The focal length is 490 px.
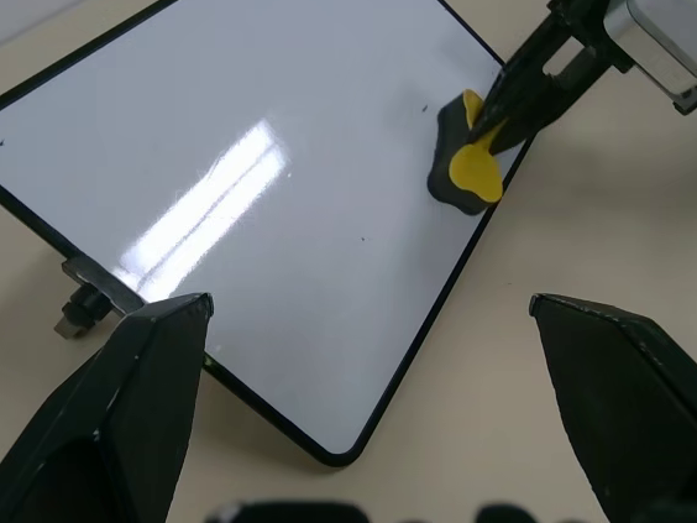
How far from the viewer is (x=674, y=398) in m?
0.065

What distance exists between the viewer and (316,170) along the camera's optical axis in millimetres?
240

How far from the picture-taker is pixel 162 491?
0.241ft

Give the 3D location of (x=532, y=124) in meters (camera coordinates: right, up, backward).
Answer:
(0.096, 0.072, -0.258)

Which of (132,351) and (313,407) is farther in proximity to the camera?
(313,407)

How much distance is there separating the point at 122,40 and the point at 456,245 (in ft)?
0.620

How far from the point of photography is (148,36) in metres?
0.220

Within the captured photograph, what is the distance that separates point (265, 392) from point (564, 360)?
131 mm

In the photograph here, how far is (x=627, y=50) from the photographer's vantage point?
20.4 centimetres

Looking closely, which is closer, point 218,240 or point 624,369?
point 624,369

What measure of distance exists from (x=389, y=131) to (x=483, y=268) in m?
0.091

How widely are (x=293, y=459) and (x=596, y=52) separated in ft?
0.758

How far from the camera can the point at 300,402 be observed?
20.0 cm

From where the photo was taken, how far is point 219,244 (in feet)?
0.674

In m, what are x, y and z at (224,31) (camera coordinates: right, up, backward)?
(-0.061, 0.114, -0.240)

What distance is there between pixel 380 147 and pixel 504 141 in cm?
6.9

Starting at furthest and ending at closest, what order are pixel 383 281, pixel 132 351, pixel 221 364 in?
pixel 383 281 → pixel 221 364 → pixel 132 351

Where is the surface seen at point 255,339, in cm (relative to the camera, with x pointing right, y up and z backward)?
(-3.8, -3.2, -20.0)

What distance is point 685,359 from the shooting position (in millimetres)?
70

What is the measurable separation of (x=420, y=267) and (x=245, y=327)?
0.316 ft

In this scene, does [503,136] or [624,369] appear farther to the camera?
[503,136]

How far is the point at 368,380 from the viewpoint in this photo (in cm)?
21.7

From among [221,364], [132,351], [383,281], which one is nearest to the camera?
[132,351]
